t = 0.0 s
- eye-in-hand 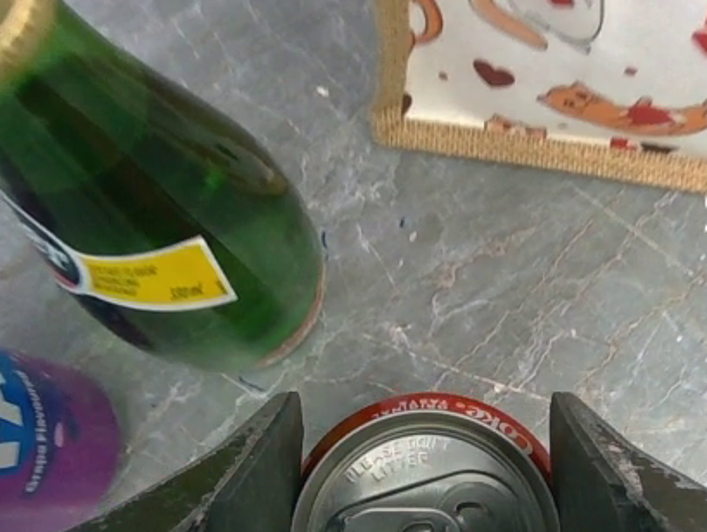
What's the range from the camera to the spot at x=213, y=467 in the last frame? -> I'd say 4.2 inches.
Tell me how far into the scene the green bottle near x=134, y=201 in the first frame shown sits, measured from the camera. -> Close to 5.5 inches.
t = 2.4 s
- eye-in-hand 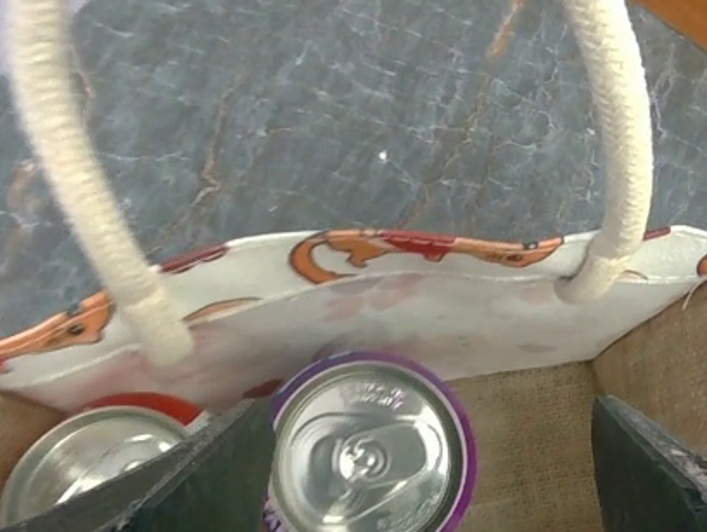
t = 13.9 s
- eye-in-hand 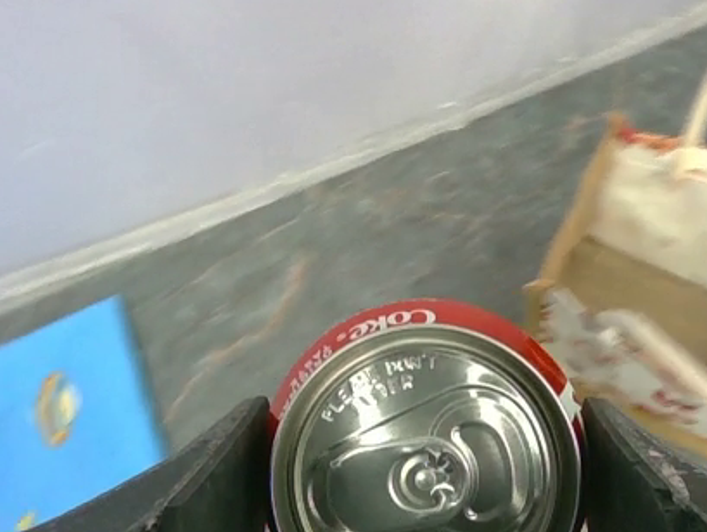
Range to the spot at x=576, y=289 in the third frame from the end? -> Close to 10.1 inches.
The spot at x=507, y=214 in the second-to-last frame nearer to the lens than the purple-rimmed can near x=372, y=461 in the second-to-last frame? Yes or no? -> No.
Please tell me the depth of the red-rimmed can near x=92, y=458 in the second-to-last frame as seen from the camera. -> It's roughly 7.0 inches from the lens.
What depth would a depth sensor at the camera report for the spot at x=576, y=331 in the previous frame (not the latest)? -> It's about 9.2 inches away.
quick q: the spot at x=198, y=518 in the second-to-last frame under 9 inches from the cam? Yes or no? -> Yes.
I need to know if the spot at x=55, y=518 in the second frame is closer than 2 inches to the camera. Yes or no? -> No.
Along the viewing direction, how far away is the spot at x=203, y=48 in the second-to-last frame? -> Approximately 13.7 inches.
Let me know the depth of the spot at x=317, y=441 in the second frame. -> Around 7.1 inches.
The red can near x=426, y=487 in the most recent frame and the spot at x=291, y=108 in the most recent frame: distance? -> I'd say 18.3 inches.
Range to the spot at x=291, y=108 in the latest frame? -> I'd estimate 21.4 inches.
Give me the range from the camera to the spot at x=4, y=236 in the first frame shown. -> I'd say 11.3 inches.
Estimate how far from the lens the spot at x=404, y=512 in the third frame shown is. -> Approximately 4.4 inches.
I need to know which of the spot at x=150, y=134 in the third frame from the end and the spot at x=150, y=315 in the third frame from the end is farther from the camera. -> The spot at x=150, y=315 in the third frame from the end.
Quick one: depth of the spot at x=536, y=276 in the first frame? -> Close to 10.2 inches.
